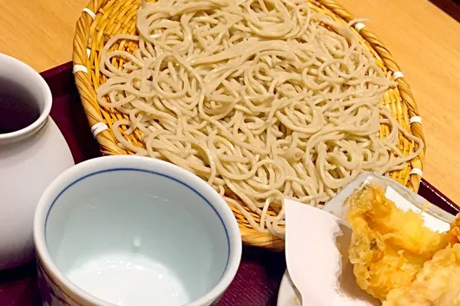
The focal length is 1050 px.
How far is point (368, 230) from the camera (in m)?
0.505
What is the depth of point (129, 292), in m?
0.470
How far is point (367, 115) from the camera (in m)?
0.598
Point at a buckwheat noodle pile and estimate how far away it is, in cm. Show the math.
Location: (249, 94)
Edge pixels: (111, 39), (410, 159)
Size in the image = sqrt((410 - 111)^2 + (159 - 39)^2) = 322 px
True size: about 17.9 cm
Depth = focal length * true size / size in the image = 1050 * 17.9 / 322 = 58.4 cm
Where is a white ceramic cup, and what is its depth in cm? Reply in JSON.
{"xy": [131, 262], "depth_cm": 48.0}
